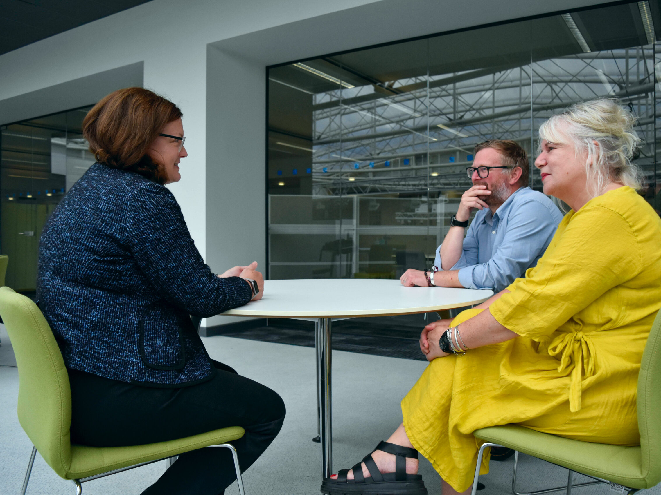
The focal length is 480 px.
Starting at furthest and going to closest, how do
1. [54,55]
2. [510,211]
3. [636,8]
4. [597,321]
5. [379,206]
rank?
[54,55] → [379,206] → [636,8] → [510,211] → [597,321]

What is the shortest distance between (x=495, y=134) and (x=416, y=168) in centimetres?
85

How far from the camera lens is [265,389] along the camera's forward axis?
1.41 m

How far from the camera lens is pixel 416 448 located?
1.31 meters

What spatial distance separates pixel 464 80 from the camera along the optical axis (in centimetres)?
474

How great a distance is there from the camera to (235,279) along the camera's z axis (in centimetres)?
150

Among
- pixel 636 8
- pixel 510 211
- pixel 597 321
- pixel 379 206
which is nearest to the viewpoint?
pixel 597 321

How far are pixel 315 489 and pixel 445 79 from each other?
417cm

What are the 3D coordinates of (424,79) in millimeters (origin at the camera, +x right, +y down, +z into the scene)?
(980, -1755, 5005)

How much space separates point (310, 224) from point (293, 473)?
3.81 m

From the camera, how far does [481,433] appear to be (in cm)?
121

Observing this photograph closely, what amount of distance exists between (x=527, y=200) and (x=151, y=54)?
15.9 ft

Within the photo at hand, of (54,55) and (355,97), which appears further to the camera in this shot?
(54,55)

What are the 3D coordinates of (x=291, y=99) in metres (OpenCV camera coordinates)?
(-0.47, -1.76, 5.77)

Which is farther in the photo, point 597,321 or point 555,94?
point 555,94

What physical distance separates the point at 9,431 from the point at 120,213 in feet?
6.85

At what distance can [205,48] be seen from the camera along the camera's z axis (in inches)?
196

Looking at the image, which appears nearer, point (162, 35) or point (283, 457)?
point (283, 457)

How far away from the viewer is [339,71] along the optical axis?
17.9 feet

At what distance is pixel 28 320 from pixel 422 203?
4.27 metres

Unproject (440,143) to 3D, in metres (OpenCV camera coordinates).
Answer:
(1.12, -1.06, 4.87)

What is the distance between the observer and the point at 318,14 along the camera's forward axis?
4.35 meters

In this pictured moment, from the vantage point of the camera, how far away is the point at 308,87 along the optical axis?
5672 millimetres
